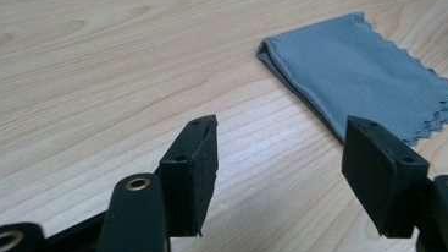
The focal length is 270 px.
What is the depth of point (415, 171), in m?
0.06
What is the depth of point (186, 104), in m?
0.16
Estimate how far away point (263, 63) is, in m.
0.19
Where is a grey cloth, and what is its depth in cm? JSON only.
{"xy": [354, 76], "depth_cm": 19.4}
